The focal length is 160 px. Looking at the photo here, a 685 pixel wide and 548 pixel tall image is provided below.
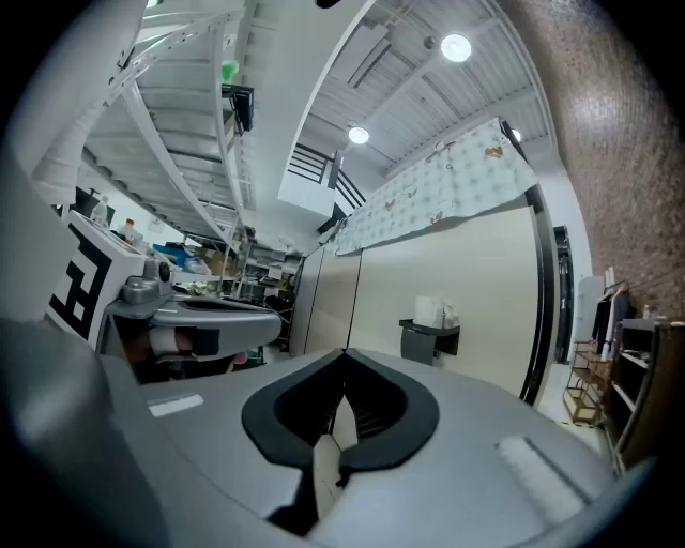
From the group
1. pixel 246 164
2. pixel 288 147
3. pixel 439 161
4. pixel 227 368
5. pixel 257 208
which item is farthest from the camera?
pixel 257 208

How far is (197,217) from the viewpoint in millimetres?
1015

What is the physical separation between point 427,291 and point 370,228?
59.5 cm

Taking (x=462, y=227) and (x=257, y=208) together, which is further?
(x=257, y=208)

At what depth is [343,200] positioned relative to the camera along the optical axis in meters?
3.621

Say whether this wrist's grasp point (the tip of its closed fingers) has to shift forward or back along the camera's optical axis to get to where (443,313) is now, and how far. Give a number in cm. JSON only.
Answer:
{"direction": "forward", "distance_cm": 37.9}

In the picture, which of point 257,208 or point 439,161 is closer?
point 439,161

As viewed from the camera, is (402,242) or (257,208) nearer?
(402,242)

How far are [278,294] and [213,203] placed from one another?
241.1 centimetres

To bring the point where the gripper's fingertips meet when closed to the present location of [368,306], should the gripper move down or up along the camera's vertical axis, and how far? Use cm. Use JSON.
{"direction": "down", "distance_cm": 15.3}

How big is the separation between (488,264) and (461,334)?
225mm

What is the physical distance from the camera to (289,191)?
3029 mm

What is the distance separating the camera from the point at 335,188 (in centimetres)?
354.7

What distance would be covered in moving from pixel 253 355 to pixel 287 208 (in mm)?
2825

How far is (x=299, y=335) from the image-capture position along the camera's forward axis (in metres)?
2.102

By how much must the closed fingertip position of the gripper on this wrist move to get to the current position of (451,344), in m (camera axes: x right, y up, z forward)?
(0.351, -0.182, 0.322)

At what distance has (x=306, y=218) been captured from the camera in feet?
11.427

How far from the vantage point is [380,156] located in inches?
179.40

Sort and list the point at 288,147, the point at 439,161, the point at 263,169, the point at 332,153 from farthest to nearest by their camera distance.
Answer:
the point at 332,153 → the point at 263,169 → the point at 288,147 → the point at 439,161

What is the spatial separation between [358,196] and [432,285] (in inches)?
149.55

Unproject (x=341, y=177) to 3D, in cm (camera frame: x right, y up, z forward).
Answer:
(-1.9, 238.4, 379.3)

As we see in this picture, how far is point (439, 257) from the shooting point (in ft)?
1.803

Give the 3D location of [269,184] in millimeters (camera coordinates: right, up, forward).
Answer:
(-1319, 1537, 2550)

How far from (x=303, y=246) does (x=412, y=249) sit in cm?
338.4

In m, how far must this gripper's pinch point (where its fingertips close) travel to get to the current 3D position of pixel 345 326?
1.032

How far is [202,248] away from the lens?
1445 millimetres

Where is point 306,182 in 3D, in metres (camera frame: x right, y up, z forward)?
(-0.783, 1.907, 3.209)
